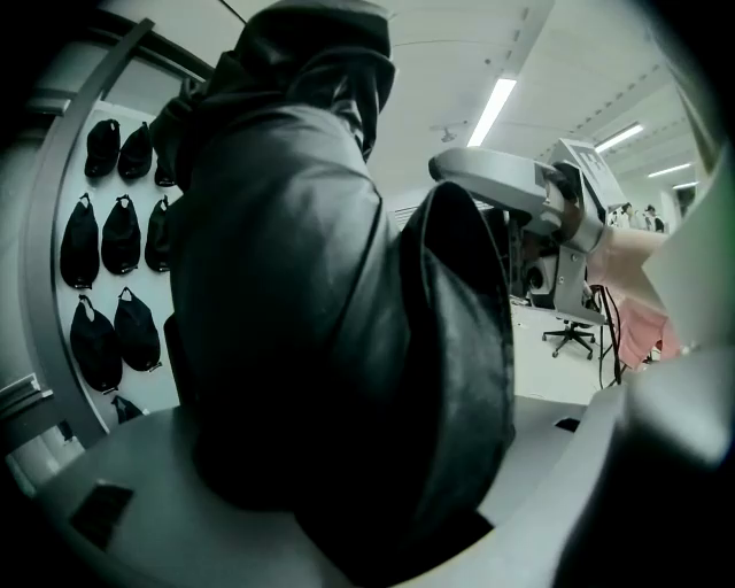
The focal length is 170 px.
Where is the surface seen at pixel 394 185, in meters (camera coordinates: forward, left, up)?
(3.366, -0.642, 2.349)

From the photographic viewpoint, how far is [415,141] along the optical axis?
196.6 cm

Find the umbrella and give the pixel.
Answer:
[334,309]

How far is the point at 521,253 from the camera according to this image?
12.2cm

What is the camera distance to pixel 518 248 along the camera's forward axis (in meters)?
0.125

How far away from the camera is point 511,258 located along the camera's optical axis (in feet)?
0.430

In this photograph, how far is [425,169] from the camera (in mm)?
2797

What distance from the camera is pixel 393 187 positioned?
3.484m

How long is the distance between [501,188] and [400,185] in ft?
13.499

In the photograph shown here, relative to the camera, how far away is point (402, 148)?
212.5cm

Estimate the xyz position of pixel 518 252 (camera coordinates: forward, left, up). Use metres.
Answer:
(0.125, -0.140, 0.038)

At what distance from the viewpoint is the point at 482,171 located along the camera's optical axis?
0.080 metres
